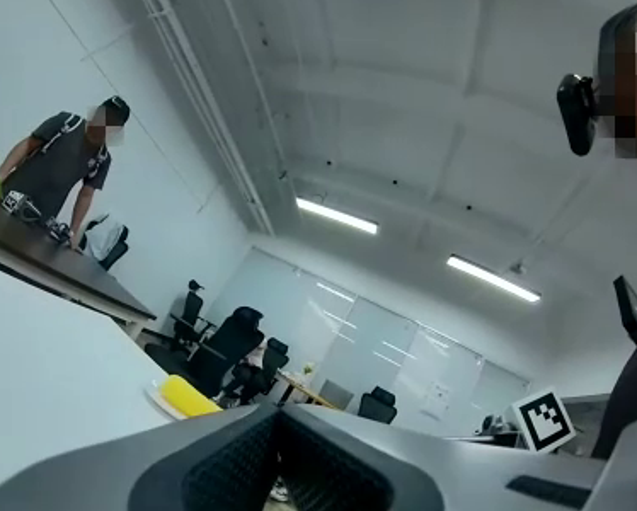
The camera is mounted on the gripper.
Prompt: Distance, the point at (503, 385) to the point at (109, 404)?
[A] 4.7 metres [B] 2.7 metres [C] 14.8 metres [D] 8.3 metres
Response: A

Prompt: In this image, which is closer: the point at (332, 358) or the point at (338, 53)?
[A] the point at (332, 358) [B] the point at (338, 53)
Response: B

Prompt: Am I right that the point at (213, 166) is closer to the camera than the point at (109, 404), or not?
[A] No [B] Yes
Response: A

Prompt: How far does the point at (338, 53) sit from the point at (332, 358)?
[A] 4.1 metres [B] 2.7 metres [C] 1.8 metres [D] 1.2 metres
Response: A

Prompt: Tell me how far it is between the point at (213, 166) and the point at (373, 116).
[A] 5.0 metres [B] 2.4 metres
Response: B

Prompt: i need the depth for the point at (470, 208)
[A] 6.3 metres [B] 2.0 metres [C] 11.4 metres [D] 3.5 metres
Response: D

